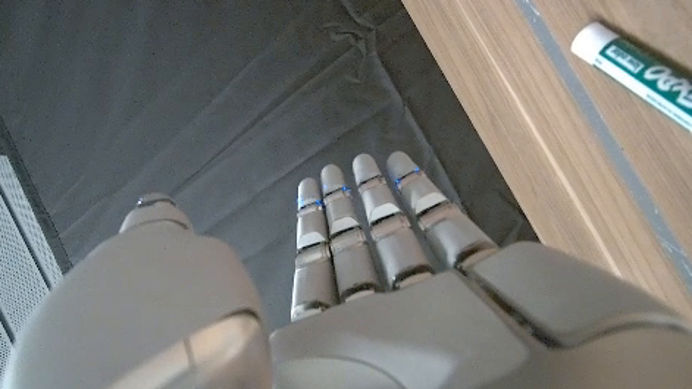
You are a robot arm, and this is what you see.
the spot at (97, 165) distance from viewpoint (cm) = 64.6
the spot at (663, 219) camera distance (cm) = 27.0
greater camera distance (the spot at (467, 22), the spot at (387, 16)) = spot at (387, 16)
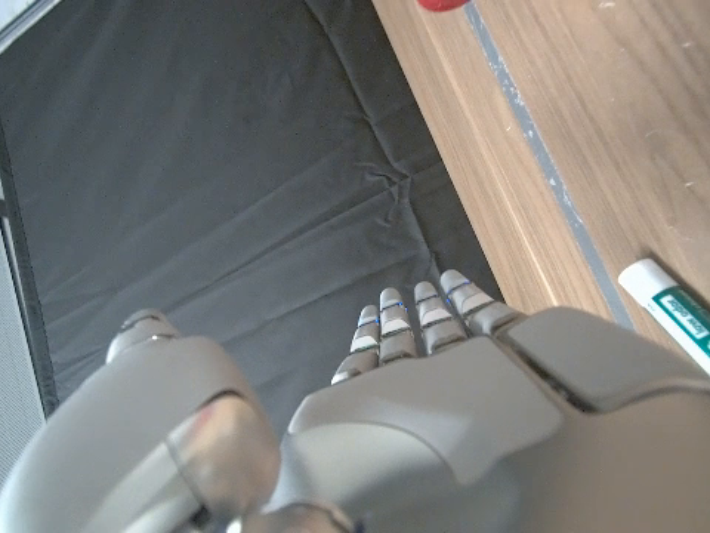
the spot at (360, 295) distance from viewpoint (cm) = 52.4
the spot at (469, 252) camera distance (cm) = 49.8
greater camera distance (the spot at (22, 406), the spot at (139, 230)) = spot at (22, 406)
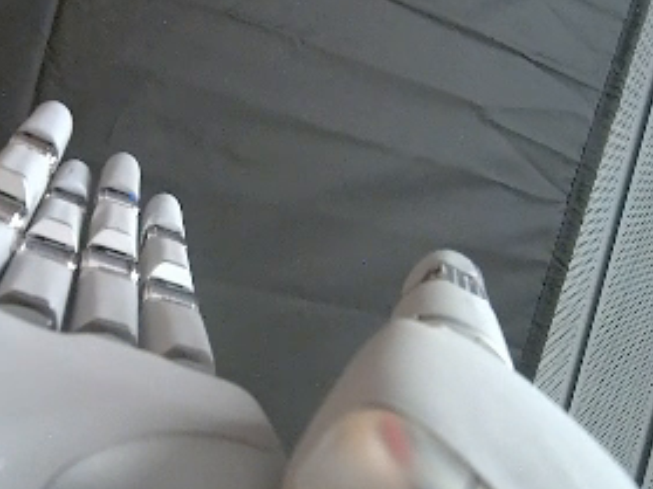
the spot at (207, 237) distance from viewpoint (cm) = 61.6
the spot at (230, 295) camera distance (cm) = 64.0
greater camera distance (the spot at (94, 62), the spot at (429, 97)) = spot at (429, 97)
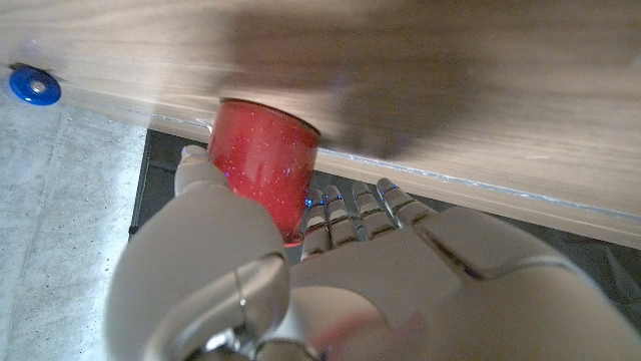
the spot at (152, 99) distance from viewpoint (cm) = 22.1
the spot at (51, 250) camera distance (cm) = 63.8
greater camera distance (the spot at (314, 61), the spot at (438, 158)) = spot at (438, 158)
